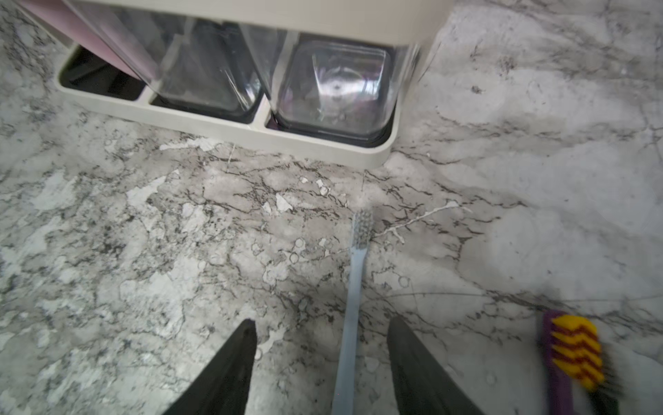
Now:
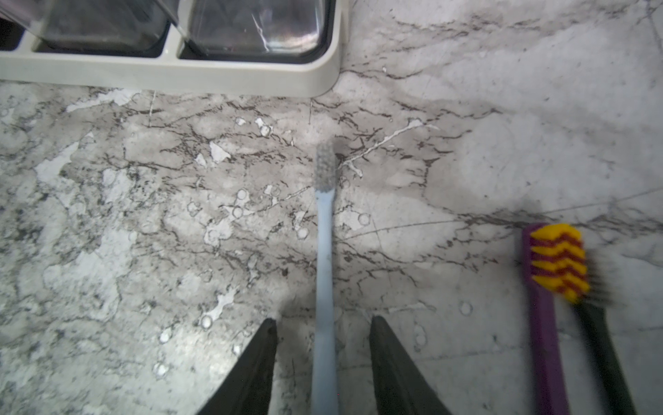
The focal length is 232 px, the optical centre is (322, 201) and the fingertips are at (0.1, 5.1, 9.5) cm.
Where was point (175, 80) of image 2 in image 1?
[256, 140]
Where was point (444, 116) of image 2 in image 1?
[477, 201]
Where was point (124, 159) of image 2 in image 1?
[202, 197]
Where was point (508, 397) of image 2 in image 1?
out of view
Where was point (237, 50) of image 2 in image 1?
[312, 127]
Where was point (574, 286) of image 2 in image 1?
[591, 375]
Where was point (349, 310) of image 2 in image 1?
[385, 363]
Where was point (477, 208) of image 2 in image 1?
[503, 287]
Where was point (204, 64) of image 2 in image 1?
[285, 134]
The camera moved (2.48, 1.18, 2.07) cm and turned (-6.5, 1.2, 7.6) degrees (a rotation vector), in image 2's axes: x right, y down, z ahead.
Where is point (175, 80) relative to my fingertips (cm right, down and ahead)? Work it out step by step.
Same point in image 1: (256, 140)
Lens distortion: small
Without the rotation = (256, 140) rotated by (6.5, -1.2, -7.6) degrees = (239, 121)
Parallax in x = 239 - 175 = 64 px
Pixels from centre = 239 - 322 = -83 px
Depth = (focal length · move right - pixels from centre · move ahead) / parallax = (232 · 2.48 - (-83) · 2.07) / 64 = (575.36 - (-171.81)) / 64 = 747.17 / 64 = 11.7 cm
Right of the camera ≈ -7.4 cm
Down from the camera ≈ -5.7 cm
From the fingertips = (right, down, depth) - fingertips = (-7.4, -5.7, 11.7) - (0.1, 5.1, 9.5) = (-7.5, -10.8, 2.2) cm
Between the fingers? no
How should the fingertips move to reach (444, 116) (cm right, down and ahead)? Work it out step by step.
Same point in image 1: (477, 201)
Lens distortion: small, but non-square pixels can throw off triangulation
Depth ≈ 11.0 cm
Right of the camera ≈ 5.8 cm
Down from the camera ≈ -3.8 cm
From the fingertips = (right, down, depth) - fingertips = (5.8, -3.8, 11.0) - (0.1, 5.1, 9.5) = (5.7, -8.9, 1.5) cm
Between the fingers? no
